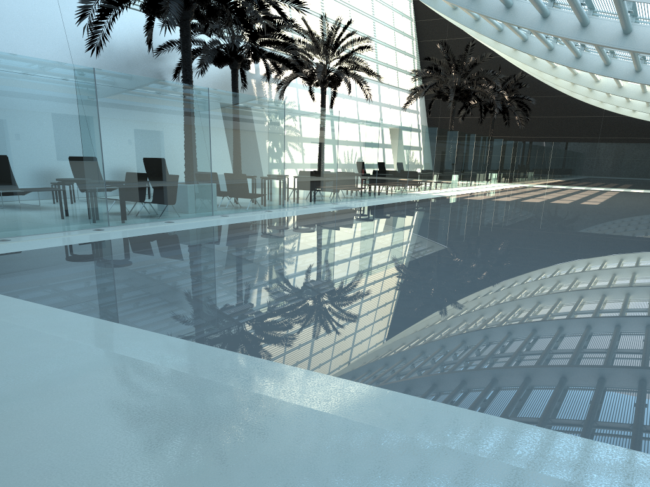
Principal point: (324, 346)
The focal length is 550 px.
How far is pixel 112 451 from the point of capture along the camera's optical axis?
2.61 metres

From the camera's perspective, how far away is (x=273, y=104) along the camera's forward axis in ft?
44.6

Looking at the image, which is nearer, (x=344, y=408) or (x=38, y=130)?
(x=344, y=408)

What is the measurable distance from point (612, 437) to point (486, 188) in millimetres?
29555

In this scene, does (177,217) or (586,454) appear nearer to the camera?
(586,454)

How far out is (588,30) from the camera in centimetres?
1305

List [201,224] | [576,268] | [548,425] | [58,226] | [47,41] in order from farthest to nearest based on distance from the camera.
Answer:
[47,41] → [201,224] → [58,226] → [576,268] → [548,425]

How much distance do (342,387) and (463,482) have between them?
1.22m

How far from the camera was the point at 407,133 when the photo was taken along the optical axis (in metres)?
20.8

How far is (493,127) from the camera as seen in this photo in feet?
124

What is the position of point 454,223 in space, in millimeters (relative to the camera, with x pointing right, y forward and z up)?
(3018, 12931, 2874)

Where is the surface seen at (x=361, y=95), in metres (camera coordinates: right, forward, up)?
(2.06, 31.27, 14.20)

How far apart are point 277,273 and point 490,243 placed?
4.77m

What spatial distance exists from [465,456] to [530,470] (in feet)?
0.98

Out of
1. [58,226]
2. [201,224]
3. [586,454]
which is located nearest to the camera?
[586,454]

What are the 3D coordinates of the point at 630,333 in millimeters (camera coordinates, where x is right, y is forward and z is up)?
(2683, 4858, 116)

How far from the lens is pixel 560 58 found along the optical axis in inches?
734

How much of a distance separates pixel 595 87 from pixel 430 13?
62.4 feet

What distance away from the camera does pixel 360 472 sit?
2.50 m

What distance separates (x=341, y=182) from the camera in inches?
679

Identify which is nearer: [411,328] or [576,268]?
[411,328]

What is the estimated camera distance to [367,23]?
32.1 m

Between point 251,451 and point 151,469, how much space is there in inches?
18.1
